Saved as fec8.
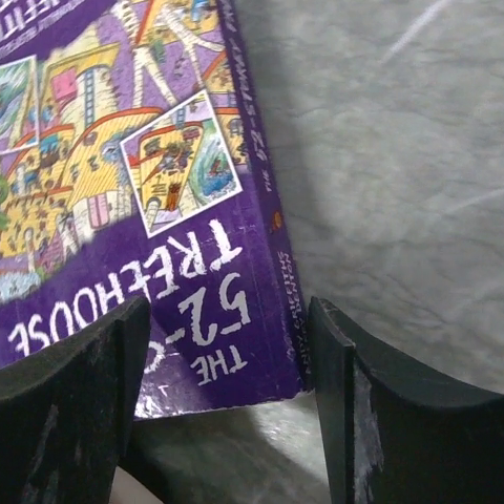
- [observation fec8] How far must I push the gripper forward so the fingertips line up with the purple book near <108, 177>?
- Approx. 4.4 cm
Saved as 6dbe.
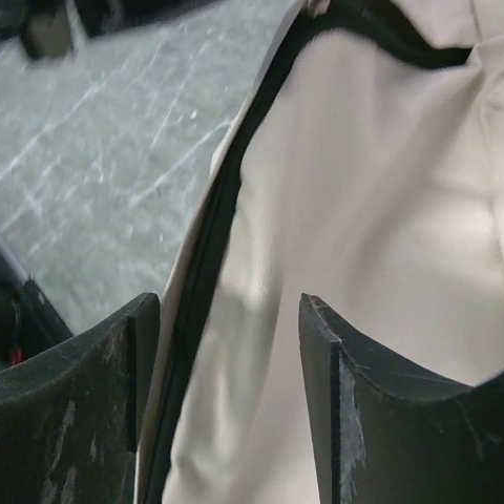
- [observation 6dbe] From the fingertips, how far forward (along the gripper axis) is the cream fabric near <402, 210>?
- Approx. 6.1 cm
